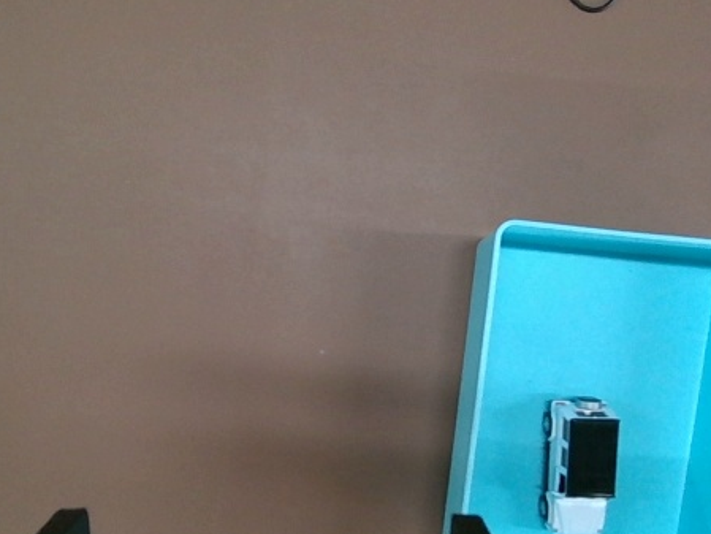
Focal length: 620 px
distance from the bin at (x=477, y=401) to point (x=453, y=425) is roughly 113mm
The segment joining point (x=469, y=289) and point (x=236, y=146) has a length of 253mm.
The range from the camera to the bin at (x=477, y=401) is 476mm.
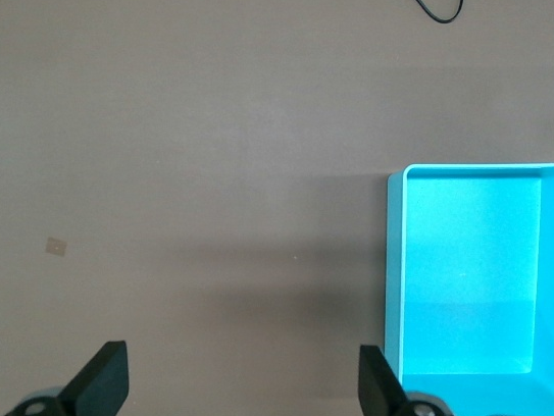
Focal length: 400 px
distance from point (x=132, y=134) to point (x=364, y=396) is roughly 521mm
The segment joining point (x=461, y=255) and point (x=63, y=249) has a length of 584mm.
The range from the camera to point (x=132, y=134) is 567mm.
